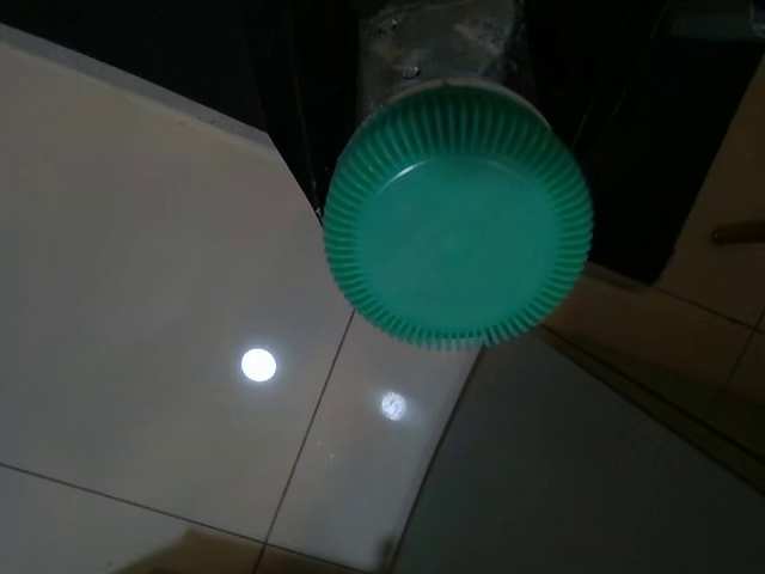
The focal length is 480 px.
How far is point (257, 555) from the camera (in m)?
0.69
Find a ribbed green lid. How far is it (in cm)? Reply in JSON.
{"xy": [458, 215], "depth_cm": 6.2}
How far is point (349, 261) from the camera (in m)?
0.07
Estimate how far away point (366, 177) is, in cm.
6.1
